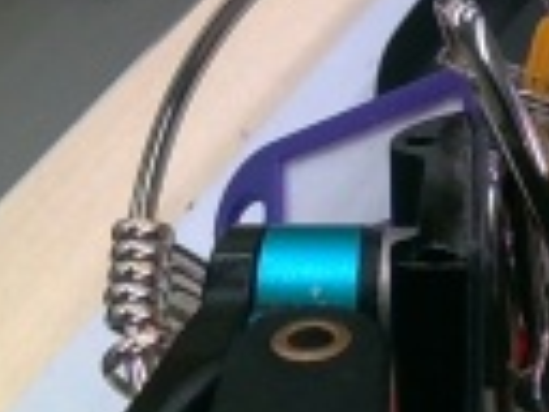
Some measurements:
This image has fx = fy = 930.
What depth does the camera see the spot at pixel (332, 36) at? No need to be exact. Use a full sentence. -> In this image, the depth of the spot at pixel (332, 36) is roughly 40 centimeters.
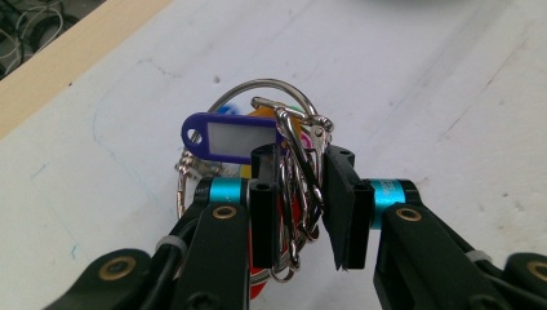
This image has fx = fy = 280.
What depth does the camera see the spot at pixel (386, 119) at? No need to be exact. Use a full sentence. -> In this image, the depth of the spot at pixel (386, 119) is roughly 19 centimeters.
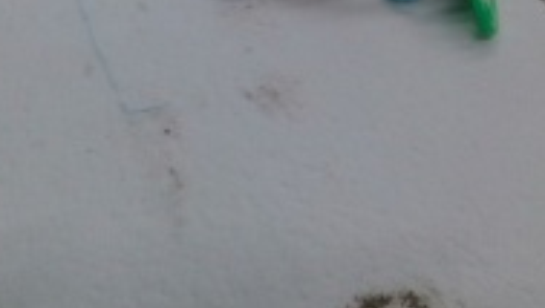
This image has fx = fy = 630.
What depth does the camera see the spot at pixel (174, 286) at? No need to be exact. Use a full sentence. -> In this image, the depth of the spot at pixel (174, 286) is roughly 15 centimeters.
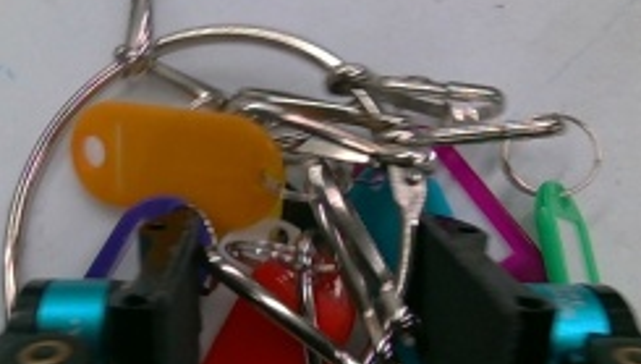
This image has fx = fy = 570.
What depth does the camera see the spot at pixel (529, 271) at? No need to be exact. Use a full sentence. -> In this image, the depth of the spot at pixel (529, 271) is roughly 11 centimeters.
